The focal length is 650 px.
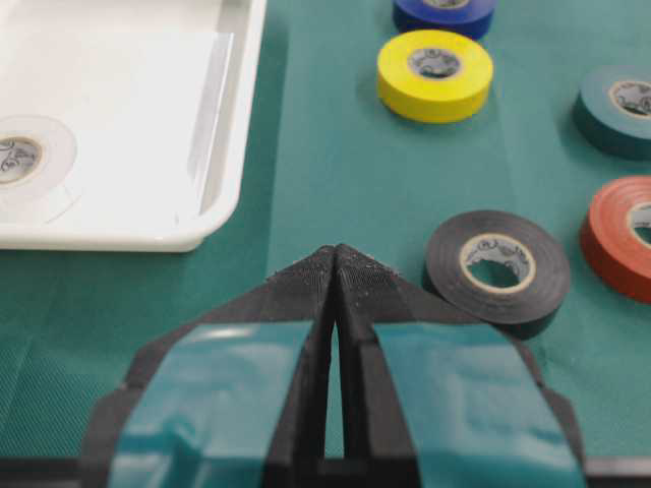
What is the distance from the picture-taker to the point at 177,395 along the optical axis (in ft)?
0.245

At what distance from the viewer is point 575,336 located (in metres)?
0.310

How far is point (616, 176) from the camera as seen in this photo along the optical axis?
0.378 metres

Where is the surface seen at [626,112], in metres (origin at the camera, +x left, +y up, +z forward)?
(-0.187, 0.077, 0.385)

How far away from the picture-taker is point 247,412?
0.072m

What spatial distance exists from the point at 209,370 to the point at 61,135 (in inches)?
13.87

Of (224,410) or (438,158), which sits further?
(438,158)

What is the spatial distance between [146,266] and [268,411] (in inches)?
10.89

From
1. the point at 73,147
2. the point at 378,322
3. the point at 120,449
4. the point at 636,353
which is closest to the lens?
the point at 120,449

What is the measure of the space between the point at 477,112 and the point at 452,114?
2.4 cm

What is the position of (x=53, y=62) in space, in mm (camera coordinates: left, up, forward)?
(180, 123, 446)

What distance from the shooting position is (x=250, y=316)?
0.327 ft

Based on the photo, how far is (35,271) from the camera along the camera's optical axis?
334 mm

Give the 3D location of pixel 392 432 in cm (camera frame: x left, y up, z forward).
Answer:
(-0.9, -2.1, 7.1)

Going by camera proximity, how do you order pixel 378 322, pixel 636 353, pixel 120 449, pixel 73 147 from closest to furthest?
pixel 120 449, pixel 378 322, pixel 636 353, pixel 73 147

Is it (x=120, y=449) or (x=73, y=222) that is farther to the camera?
(x=73, y=222)

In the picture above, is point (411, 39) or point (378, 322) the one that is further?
point (411, 39)

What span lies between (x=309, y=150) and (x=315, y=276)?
0.276 m

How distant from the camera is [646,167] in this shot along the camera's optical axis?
381 mm

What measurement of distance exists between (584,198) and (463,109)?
91 mm

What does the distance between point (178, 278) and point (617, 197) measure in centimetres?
23.5

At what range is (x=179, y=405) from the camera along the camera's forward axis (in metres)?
0.073

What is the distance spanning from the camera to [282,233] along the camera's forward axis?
1.148ft
